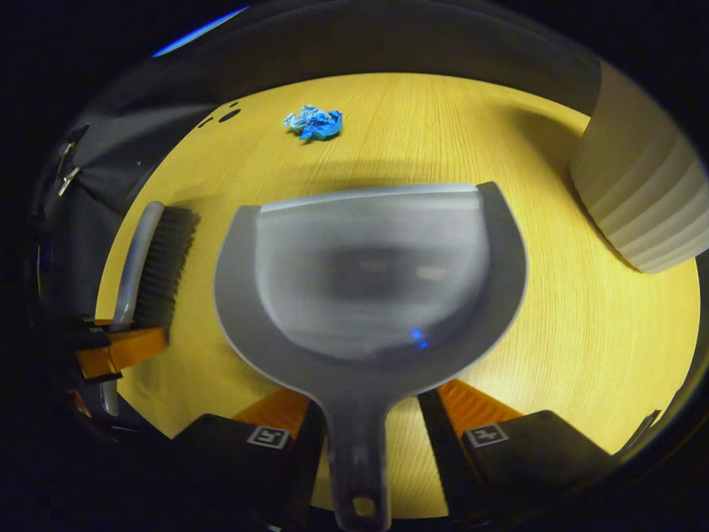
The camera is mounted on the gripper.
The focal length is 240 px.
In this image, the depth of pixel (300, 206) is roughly 18 centimeters.
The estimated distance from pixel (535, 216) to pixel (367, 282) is 15 centimeters.
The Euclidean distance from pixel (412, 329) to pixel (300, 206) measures 13 centimeters.
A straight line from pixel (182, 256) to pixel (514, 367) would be 32 centimeters long.
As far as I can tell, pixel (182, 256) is 20 centimeters from the camera.
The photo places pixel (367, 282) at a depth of 15 centimeters.
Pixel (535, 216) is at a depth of 15 centimeters.
